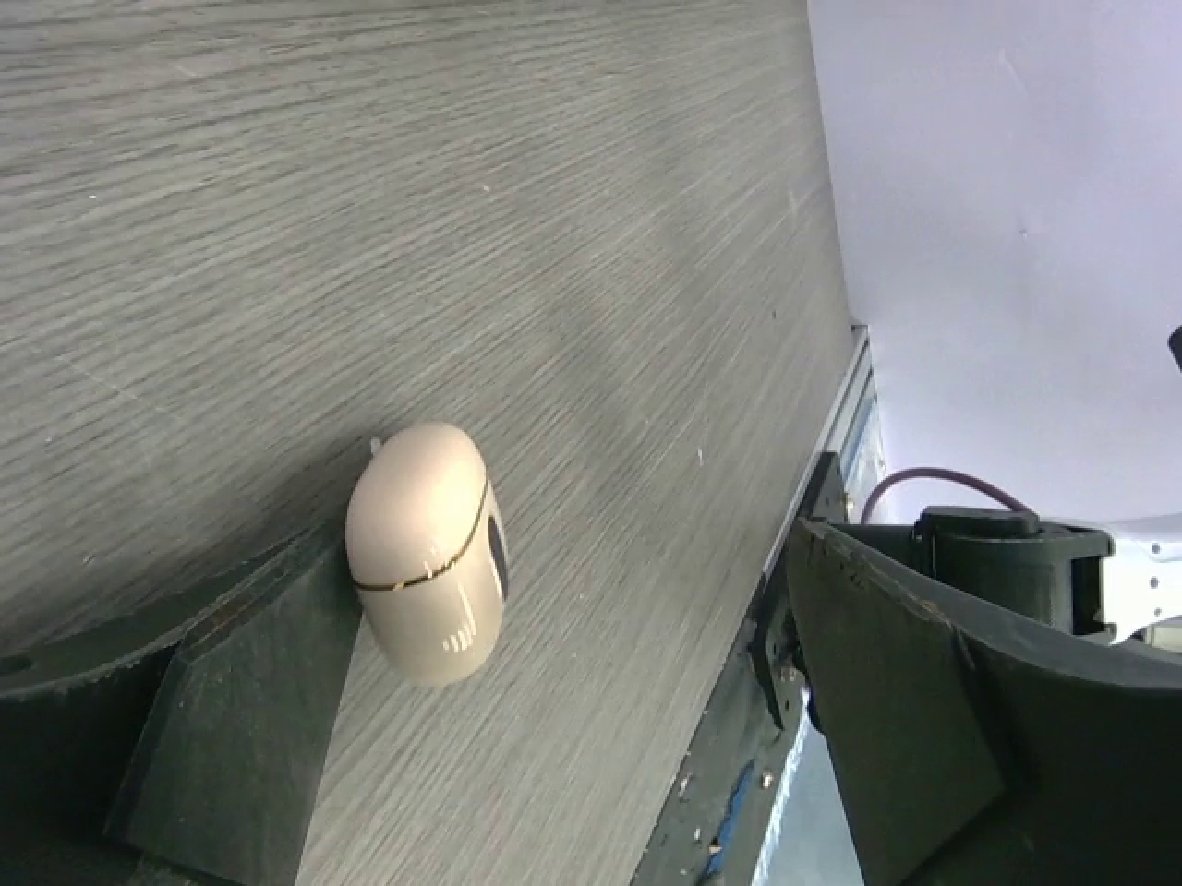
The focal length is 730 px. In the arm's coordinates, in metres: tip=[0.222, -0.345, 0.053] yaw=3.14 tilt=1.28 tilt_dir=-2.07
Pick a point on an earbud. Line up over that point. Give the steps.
Earbud: pixel (425, 543)
Spot straight below the gripper: (419, 535)
Gap right in the picture: about -0.034 m
Gap up in the picture: about -0.001 m
Picture right, in the arm's axes = (cos(yaw), sin(yaw)) = (cos(3.14), sin(3.14)) = (-1.000, 0.002)
Picture up, in the arm's axes = (-sin(yaw), cos(yaw)) = (-0.002, -1.000)
Move = gap right * picture right + gap up * picture up = -0.034 * (-1.000, 0.002) + (-0.001) * (-0.002, -1.000) = (0.034, 0.001) m
Target = tip + move = (0.222, -0.345) + (0.034, 0.001) = (0.256, -0.344) m
Length of the move = sqrt(0.034^2 + 0.001^2) = 0.034 m
Lined up before moving (within 0.02 m)? 0.034 >= 0.02, so no
